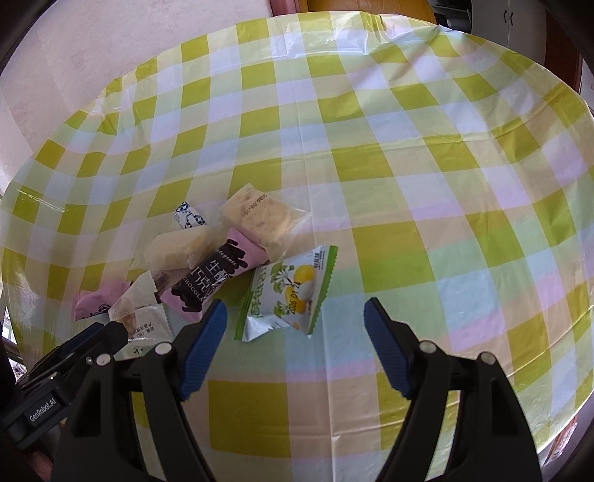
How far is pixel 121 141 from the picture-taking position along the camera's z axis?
30.9 cm

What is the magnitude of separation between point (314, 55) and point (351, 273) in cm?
36.5

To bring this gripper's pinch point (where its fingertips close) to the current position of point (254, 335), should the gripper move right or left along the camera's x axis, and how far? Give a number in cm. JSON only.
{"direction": "left", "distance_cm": 2.9}

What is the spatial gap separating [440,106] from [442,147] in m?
0.083

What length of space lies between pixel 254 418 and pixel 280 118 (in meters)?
0.325

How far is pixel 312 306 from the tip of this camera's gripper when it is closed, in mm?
14

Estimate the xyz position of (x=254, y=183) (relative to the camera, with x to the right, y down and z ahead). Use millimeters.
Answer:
(-43, -63, 227)

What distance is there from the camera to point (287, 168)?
23.2cm

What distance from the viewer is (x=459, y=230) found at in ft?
0.526

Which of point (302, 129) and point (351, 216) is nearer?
point (351, 216)

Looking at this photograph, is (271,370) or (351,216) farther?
(351,216)

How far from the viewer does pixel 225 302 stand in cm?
16.1

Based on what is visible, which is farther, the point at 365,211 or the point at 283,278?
the point at 365,211

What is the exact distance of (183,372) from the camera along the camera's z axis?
6.3cm

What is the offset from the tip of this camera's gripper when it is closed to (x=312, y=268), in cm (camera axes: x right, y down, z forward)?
(0.8, -2.2, 0.5)

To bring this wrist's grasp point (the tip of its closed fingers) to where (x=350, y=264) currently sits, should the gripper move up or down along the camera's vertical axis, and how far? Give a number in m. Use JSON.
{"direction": "up", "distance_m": 0.022}

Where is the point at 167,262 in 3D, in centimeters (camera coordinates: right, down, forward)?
(-10.6, 1.5, 16.7)

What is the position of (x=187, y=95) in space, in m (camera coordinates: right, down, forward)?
(-0.190, -0.262, 0.304)

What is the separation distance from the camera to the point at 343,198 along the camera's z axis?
0.198 metres

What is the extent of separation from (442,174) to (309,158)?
144 millimetres

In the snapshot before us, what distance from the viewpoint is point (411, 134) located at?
22.2cm

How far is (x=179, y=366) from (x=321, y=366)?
92 mm

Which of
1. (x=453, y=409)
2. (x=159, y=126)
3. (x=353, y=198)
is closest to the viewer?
(x=453, y=409)

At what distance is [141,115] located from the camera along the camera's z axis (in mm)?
304

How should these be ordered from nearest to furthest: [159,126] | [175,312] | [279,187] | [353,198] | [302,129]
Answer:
[175,312] → [353,198] → [279,187] → [302,129] → [159,126]

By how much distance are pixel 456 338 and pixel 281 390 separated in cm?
12.3

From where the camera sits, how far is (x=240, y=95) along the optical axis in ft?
0.980
